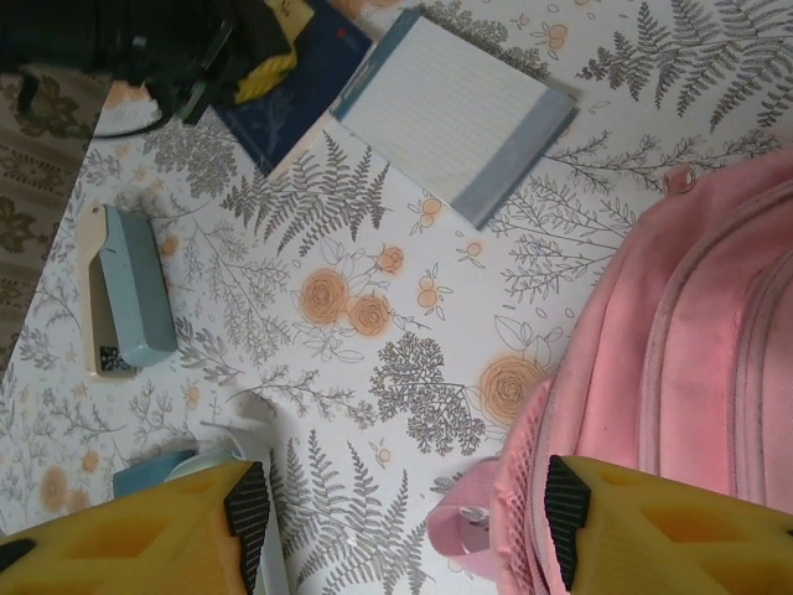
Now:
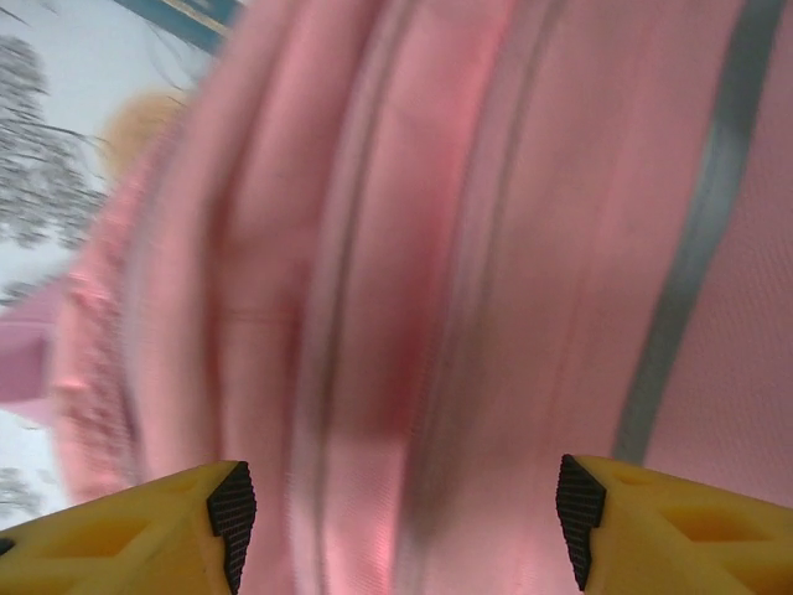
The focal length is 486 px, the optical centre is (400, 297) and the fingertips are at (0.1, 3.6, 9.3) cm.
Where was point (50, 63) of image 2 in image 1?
[444, 348]
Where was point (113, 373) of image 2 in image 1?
[521, 543]
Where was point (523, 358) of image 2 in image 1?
out of view
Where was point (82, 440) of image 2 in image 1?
[515, 584]
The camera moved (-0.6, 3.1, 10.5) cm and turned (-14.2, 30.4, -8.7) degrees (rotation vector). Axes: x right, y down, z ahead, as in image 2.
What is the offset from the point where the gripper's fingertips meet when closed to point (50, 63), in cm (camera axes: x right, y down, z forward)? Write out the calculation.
Same point in image 1: (444, 348)
Lens distortion: small
Without the rotation = (444, 348) rotated by (14.2, -30.4, 8.7) degrees = (171, 208)
Shift in y = 208 - 63 = 145 px
Pixels from centre = 208 - 297 = -89 px
Depth = (focal length * move down - pixels from centre * move ahead) / shift = (486 * 3.1 - (-89) * 10.5) / 145 = (1506.6 - (-934.5)) / 145 = 2441.1 / 145 = 16.8 cm
Right of the camera: about -12.3 cm
Down from the camera: about -8.2 cm
Offset = (right, down, depth) - fingertips = (-12.3, -8.2, 16.8) - (0.1, 3.6, 9.3) = (-12.4, -11.8, 7.5) cm
Between the fingers? no
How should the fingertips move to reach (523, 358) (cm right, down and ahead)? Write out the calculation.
Same point in image 1: out of view, so can't triangulate
Depth: about 11.2 cm
Right of the camera = (x - centre x) * depth / focal length = (523 - 400) * 11.2 / 486 = 2.8 cm
Down from the camera = (y - centre y) * depth / focal length = (358 - 297) * 11.2 / 486 = 1.4 cm
Offset = (right, down, depth) - fingertips = (2.8, 1.4, 11.2) - (0.1, 3.6, 9.3) = (2.7, -2.2, 1.9) cm
Between the fingers? no
